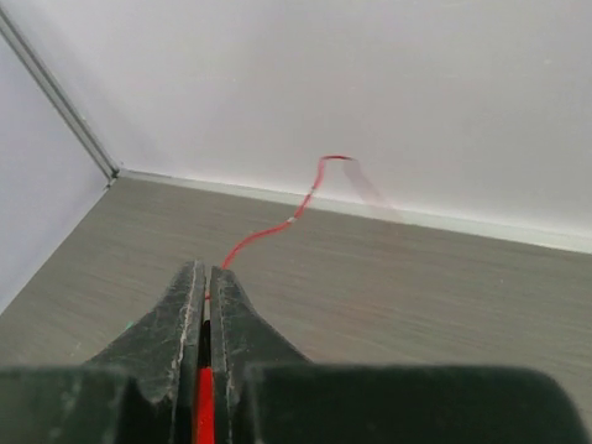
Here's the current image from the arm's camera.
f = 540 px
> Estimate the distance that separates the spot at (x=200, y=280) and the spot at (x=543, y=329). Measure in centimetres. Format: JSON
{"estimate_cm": 62.4}
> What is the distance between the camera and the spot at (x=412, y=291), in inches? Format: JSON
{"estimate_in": 29.4}
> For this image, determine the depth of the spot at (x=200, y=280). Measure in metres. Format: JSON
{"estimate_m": 0.126}
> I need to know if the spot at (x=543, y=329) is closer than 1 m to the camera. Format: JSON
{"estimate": true}
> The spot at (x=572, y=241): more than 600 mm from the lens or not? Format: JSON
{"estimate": true}
